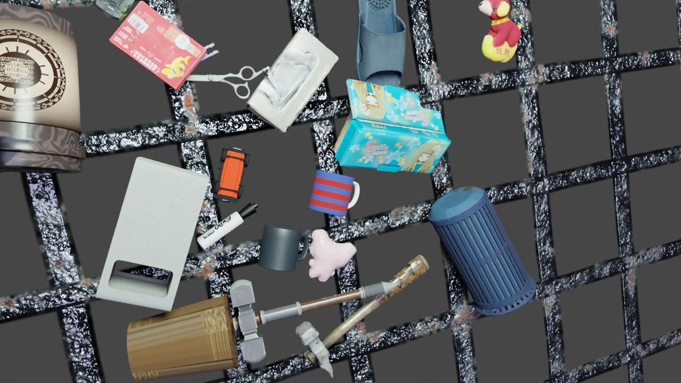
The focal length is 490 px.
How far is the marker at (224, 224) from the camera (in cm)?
91.0
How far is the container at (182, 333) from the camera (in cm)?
85.7
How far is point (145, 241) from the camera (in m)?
0.770
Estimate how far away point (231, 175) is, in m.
0.868
